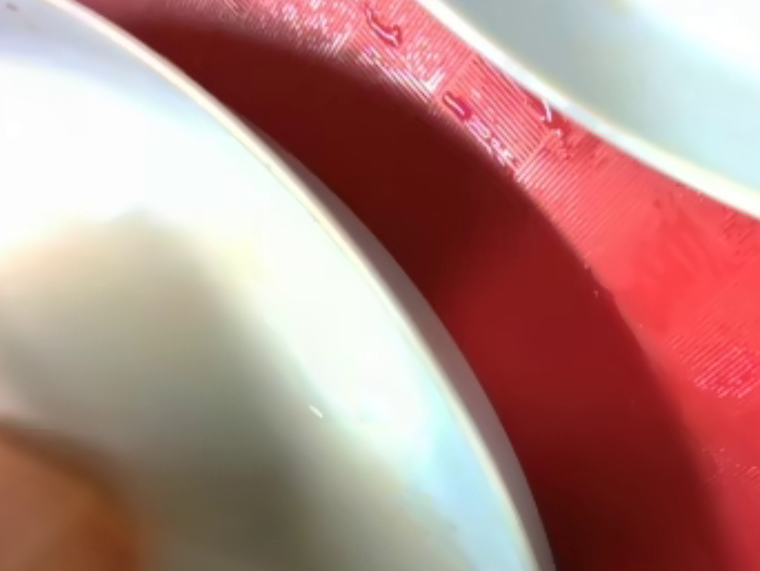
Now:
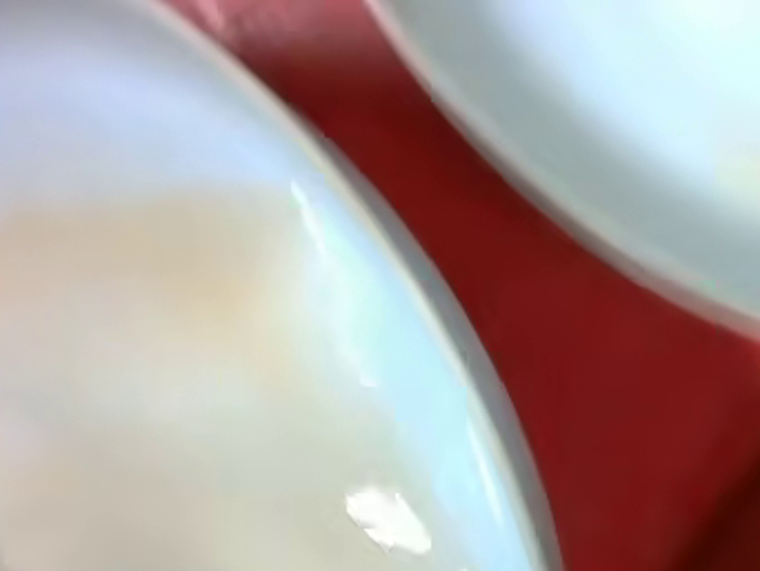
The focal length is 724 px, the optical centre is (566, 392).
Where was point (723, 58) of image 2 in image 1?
out of view
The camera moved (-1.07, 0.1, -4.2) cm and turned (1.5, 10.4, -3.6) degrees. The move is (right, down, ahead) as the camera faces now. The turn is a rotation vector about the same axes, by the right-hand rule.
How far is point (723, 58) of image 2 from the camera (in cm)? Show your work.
In image 1: out of view, so can't triangulate
Depth by eye: about 10.4 cm
